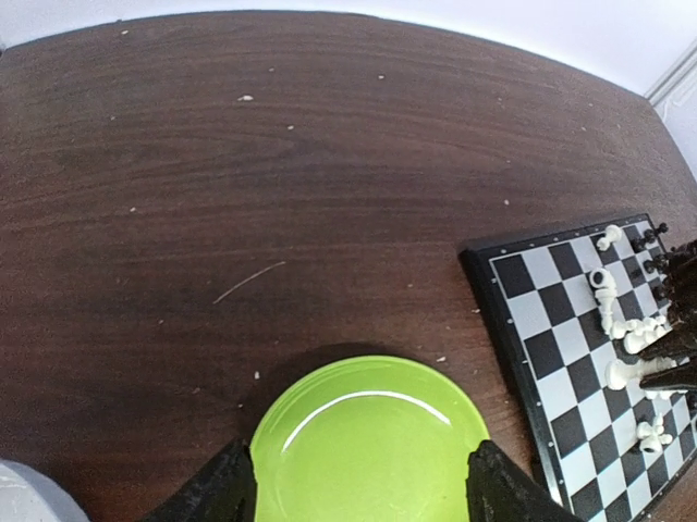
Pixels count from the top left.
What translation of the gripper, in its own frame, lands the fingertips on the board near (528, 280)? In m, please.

0.13 right, 0.03 down and 0.17 forward

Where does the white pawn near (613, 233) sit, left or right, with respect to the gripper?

right

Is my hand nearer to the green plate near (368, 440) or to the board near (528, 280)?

green plate

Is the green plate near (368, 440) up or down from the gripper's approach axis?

down

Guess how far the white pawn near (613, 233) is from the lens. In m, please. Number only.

0.29

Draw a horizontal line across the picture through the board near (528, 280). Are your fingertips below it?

yes

